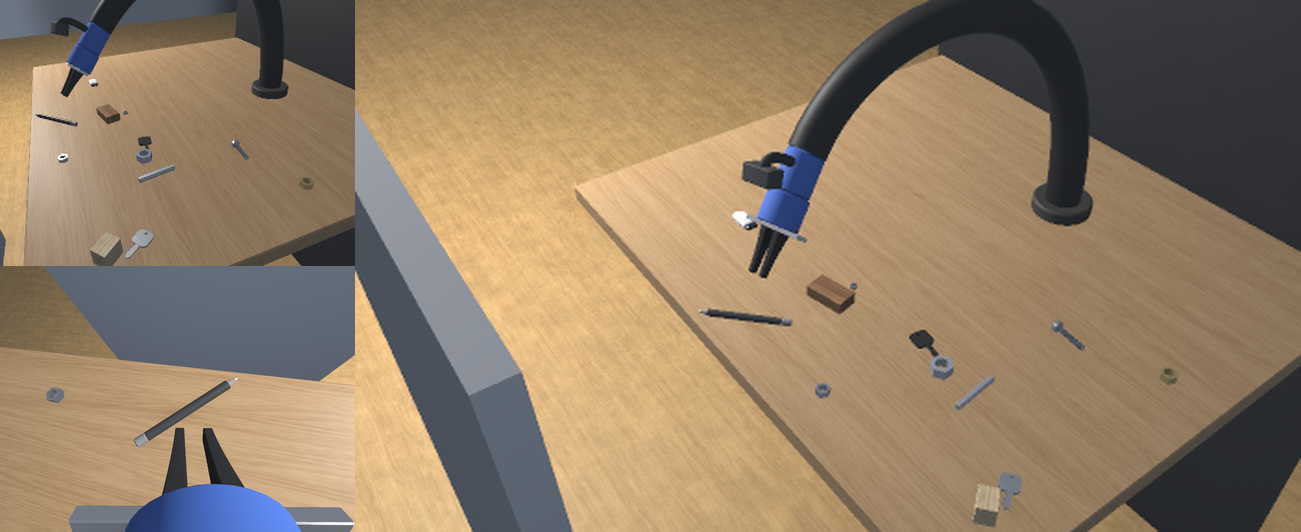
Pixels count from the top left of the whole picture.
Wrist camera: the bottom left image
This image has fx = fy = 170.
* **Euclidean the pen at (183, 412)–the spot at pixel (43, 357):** 21.5 cm
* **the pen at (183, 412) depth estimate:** 17.4 cm
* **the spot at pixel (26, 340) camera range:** 133.5 cm
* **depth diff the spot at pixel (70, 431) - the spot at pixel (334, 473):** 4.9 cm
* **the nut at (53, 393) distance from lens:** 21.3 cm
